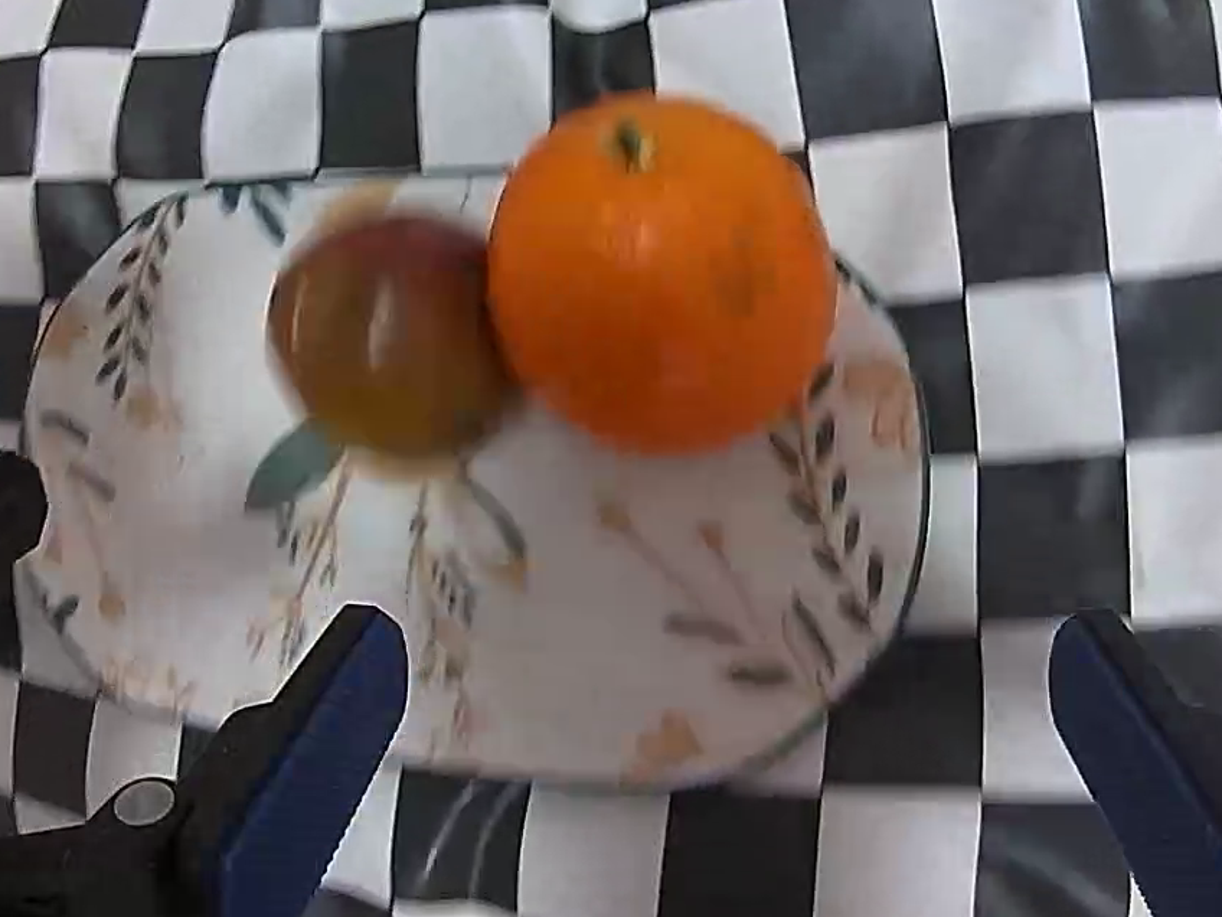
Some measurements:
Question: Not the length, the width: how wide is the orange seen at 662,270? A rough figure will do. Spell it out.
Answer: seven centimetres

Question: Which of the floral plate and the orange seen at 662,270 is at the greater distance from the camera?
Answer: the floral plate

